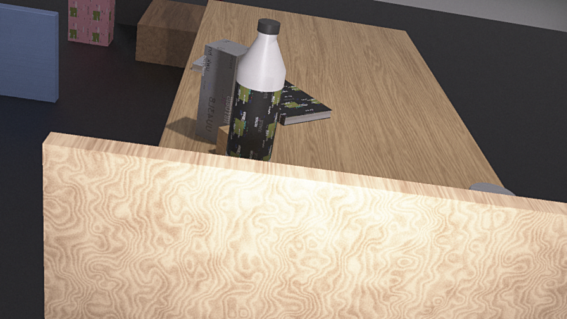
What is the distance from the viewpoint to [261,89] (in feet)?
2.790

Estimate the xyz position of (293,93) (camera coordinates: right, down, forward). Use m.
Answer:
(0.024, -0.153, 1.467)

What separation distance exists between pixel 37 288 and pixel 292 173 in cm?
148.8

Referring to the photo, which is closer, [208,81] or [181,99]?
[208,81]

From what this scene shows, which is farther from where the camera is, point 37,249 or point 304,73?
point 37,249

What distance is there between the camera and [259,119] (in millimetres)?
871

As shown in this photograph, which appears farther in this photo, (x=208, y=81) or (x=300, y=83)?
(x=300, y=83)

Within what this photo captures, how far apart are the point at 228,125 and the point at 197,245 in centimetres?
70.1

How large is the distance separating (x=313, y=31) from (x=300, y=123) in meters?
0.707

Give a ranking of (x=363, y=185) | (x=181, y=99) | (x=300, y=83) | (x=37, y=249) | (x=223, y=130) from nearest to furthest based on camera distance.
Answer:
(x=363, y=185) → (x=223, y=130) → (x=181, y=99) → (x=300, y=83) → (x=37, y=249)

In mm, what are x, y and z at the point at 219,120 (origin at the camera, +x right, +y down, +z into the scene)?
(-120, -73, 1201)

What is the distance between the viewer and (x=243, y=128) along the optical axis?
880 millimetres

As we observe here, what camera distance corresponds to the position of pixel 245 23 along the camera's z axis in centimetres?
195.6

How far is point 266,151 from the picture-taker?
90.6 cm

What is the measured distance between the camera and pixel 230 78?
3.793 feet

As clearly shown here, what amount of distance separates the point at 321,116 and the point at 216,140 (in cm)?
28.9

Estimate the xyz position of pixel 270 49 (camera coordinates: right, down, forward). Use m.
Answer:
(-0.017, -0.146, 0.842)

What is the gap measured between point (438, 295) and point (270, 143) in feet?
1.369

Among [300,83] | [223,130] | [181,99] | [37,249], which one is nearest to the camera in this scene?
[223,130]

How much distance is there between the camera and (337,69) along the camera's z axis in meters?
1.721

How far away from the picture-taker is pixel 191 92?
1.421 meters

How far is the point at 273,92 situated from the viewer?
85.9 cm

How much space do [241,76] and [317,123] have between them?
21.59 inches
